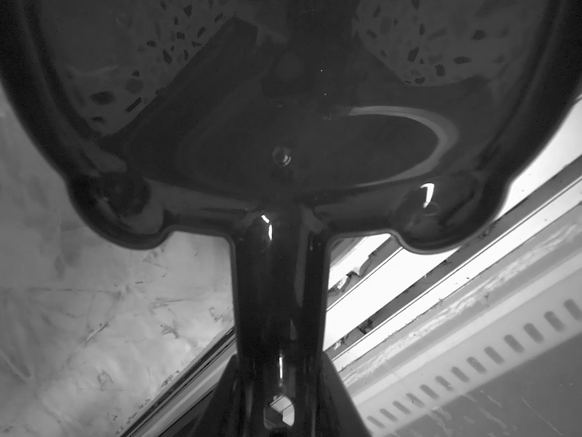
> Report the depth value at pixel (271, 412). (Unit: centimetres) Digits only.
6.4
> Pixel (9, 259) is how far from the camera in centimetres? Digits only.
13.6
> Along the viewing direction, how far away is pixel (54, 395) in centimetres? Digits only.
18.0
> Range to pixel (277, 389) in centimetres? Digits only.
7.1
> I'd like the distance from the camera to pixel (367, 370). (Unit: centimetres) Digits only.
15.5
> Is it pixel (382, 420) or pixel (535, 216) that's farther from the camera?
pixel (382, 420)
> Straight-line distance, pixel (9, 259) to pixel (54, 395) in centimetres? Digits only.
12.1
